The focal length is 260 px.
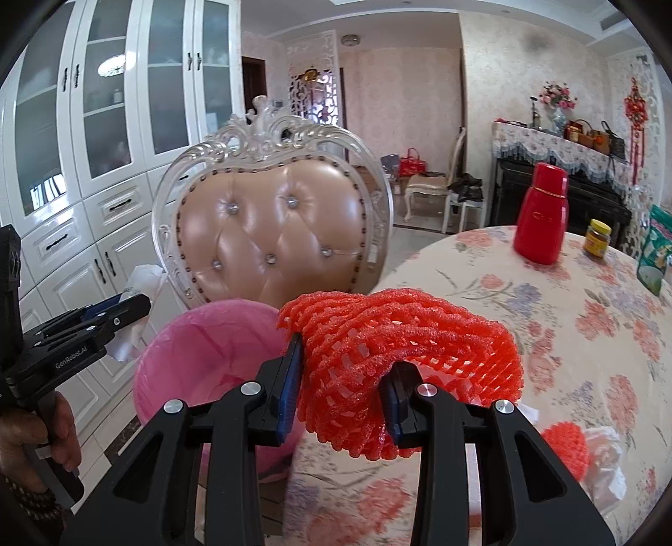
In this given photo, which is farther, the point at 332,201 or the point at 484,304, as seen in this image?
the point at 332,201

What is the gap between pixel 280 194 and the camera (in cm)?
49.1

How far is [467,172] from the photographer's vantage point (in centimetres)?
221.8

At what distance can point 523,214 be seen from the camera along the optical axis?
491mm

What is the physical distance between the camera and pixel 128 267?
0.964 meters

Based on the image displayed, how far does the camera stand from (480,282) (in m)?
0.437

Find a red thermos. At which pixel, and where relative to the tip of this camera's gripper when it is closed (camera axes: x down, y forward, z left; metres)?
(542, 219), offset (-0.170, 0.314, -0.465)

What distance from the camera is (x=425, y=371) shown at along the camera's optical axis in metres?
0.084

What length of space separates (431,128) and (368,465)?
13.086 feet

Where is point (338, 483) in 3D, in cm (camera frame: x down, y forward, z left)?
(18.9, 18.3, -0.1)

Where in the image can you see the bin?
(201, 357)

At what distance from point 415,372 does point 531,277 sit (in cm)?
52.9

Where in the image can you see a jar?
(597, 237)

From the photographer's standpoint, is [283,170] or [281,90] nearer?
[283,170]

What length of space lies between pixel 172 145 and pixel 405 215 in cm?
247.7

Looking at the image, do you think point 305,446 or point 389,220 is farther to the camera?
point 389,220

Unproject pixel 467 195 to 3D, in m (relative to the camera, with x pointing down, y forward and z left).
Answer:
(-0.736, 2.023, -1.161)

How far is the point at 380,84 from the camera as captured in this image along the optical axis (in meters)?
3.079

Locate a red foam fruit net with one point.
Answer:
(402, 331)

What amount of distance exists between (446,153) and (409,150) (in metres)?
0.571

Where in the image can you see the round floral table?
(588, 336)

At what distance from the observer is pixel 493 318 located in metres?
0.353
